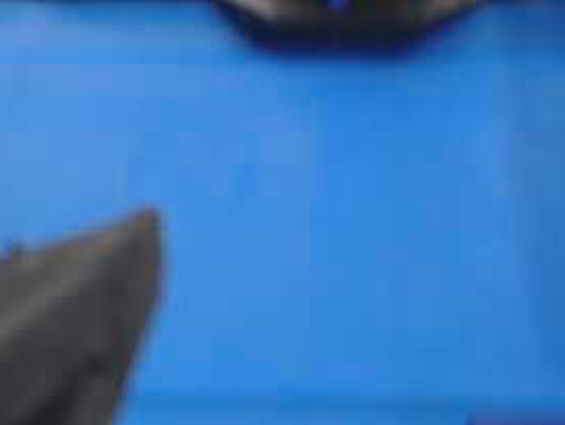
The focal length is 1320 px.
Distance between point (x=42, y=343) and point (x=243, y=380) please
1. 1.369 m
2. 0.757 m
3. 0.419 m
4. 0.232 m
3. 0.419 m
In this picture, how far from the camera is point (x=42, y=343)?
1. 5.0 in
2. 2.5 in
1. 5.0 in
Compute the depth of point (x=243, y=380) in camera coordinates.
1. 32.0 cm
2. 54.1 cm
2. 54.1 cm
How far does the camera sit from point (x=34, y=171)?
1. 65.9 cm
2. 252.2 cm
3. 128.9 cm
1. 65.9 cm
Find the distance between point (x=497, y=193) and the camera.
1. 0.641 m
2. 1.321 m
1. 0.641 m
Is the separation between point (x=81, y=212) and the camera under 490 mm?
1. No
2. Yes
1. No
